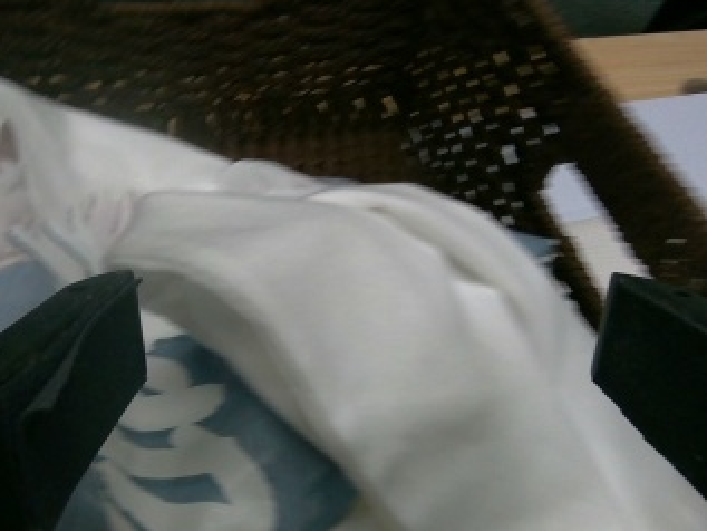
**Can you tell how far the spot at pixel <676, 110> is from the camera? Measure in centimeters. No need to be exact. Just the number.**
36

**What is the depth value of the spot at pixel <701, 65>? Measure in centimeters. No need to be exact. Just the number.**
42

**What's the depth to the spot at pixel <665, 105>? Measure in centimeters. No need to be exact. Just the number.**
36

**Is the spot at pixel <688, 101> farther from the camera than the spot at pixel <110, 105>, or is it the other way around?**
spot at pixel <688, 101>

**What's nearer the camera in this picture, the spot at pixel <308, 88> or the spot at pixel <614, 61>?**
spot at pixel <308, 88>

